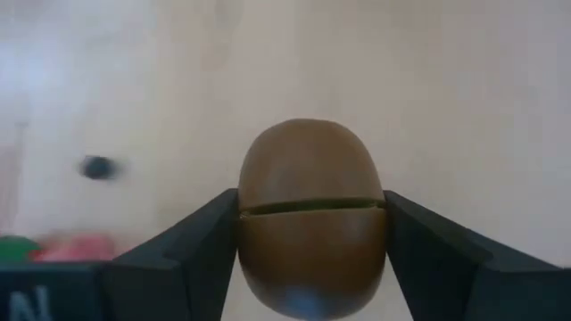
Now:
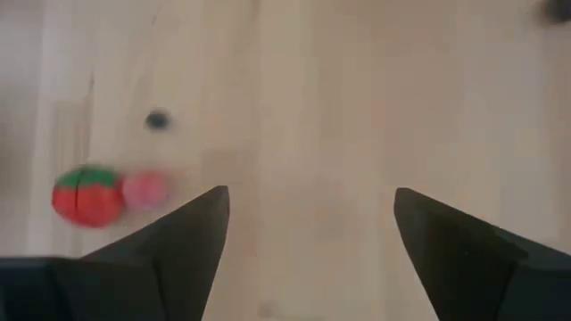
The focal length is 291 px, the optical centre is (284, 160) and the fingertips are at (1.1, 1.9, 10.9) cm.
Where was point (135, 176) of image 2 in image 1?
[67, 244]
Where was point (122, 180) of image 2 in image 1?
[46, 252]
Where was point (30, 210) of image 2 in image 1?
out of view
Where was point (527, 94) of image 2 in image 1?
out of view
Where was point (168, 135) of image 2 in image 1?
[110, 186]
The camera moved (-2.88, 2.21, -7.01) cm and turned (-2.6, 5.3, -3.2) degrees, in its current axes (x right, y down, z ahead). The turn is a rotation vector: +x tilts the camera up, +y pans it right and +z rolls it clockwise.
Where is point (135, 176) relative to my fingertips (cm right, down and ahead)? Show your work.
Same point in image 1: (67, 244)
Lens distortion: small
Without the rotation = (67, 244) rotated by (2.6, -5.3, 3.2) degrees = (20, 222)
Disparity in x = 20 - 135 = -115 px
Pixels from centre = 20 - 284 = -264 px
Depth = (focal length * move right - pixels from centre * move ahead) / disparity = (291 * (-2.88) - (-264) * (-7.01)) / (-115) = (-838.08 - 1850.64) / (-115) = -2688.72 / (-115) = 23.4 cm
Right of the camera = (x - centre x) * depth / focal length = (135 - 284) * 23.4 / 291 = -12.0 cm
Down from the camera = (y - centre y) * depth / focal length = (176 - 160) * 23.4 / 291 = 1.3 cm
Offset = (right, down, depth) - fingertips = (-12.0, 1.3, 23.4) - (1.1, 1.9, 10.9) = (-13.1, -0.6, 12.5) cm
Would closing now pinch that exact spot? no
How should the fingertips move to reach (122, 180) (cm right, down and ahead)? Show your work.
Same point in image 1: (46, 252)
Lens distortion: small
Without the rotation = (46, 252) rotated by (2.6, -5.3, 3.2) degrees = (-4, 230)
Disparity in x = -4 - 122 = -126 px
Pixels from centre = -4 - 284 = -288 px
Depth = (focal length * move right - pixels from centre * move ahead) / disparity = (291 * (-2.88) - (-288) * (-7.01)) / (-126) = (-838.08 - 2018.88) / (-126) = -2856.96 / (-126) = 22.7 cm
Right of the camera = (x - centre x) * depth / focal length = (122 - 284) * 22.7 / 291 = -12.6 cm
Down from the camera = (y - centre y) * depth / focal length = (180 - 160) * 22.7 / 291 = 1.6 cm
Offset = (right, down, depth) - fingertips = (-12.6, 1.6, 22.7) - (1.1, 1.9, 10.9) = (-13.7, -0.3, 11.8) cm
Would closing now pinch that exact spot? no
